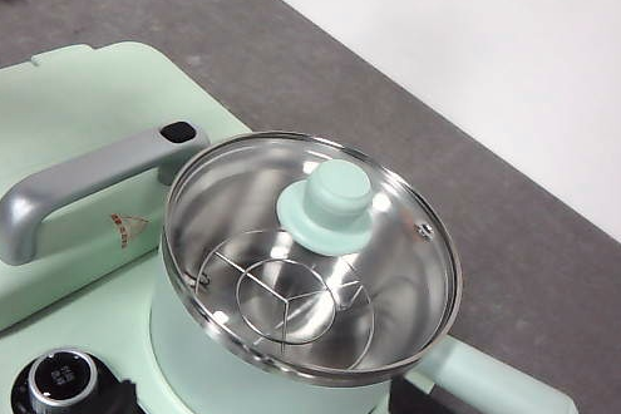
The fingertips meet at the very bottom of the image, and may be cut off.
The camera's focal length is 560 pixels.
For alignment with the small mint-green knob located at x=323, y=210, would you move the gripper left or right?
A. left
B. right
B
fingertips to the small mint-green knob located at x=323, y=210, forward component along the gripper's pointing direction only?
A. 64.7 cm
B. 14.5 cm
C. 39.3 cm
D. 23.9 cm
B
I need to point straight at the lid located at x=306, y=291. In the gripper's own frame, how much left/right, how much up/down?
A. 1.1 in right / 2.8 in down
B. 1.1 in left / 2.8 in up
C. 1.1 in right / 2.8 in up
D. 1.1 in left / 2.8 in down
A
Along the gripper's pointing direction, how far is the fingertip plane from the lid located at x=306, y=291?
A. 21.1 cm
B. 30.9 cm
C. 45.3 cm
A
